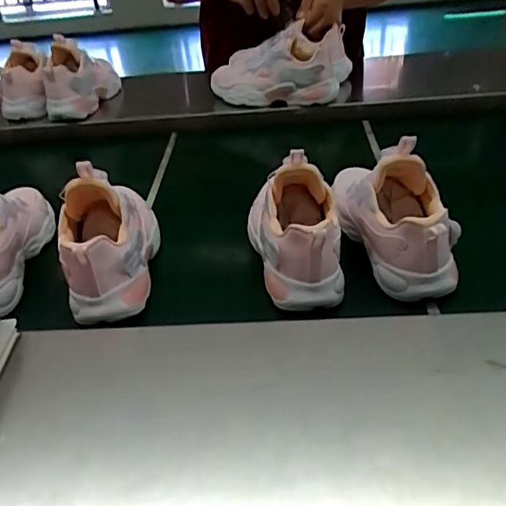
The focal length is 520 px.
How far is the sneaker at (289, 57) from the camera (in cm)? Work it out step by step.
Edges: (213, 72), (351, 69)
True size across the line of sight ≈ 23.2 cm
Size in the image = √((351 − 213)² + (72 − 69)²) = 138 px
Depth = focal length × true size ÷ size in the image = 520 × 23.2 ÷ 138 = 87.4 cm
